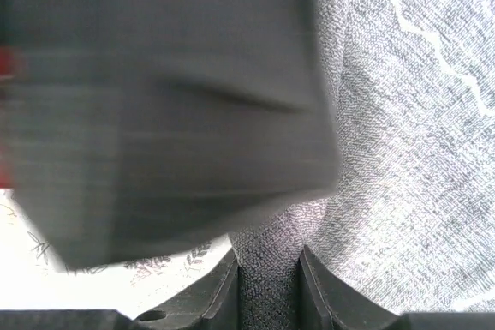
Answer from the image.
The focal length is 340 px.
Lateral shift needed to align the end effector with the napkin @ (x=428, y=171)?
[a] left 6.8 centimeters [b] right 6.8 centimeters
=> b
The napkin @ (x=428, y=171) — how far ahead of the fingertips along the approach axis?
[a] 2.5 centimeters [b] 4.1 centimeters
=> a
